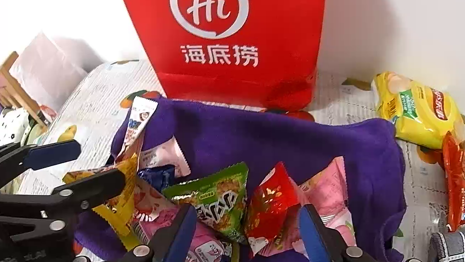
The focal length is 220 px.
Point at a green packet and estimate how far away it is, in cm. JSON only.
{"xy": [218, 194], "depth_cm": 16.9}
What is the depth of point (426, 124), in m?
0.226
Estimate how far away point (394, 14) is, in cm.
21.9
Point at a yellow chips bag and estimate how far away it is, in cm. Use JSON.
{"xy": [423, 113], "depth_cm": 22.8}
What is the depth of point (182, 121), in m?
0.276
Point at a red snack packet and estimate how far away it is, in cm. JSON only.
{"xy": [274, 196], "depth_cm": 16.6}
